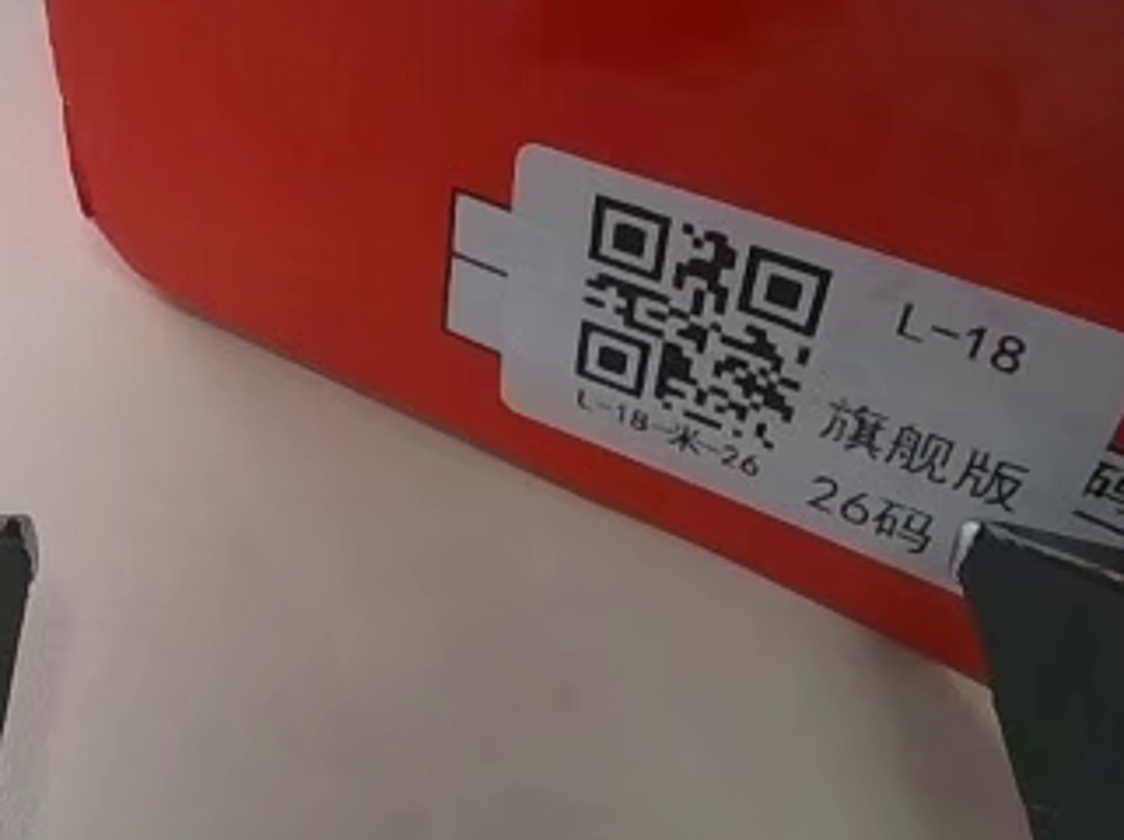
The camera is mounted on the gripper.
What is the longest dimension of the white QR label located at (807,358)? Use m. about 0.049 m
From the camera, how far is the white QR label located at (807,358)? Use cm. about 10.8 cm
